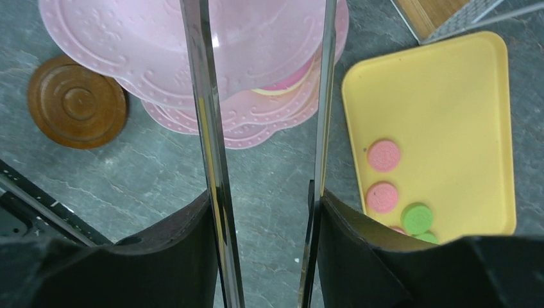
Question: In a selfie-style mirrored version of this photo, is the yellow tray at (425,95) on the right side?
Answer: No

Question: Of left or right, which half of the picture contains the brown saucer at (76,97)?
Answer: Left

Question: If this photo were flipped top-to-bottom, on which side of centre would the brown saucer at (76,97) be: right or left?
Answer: Left

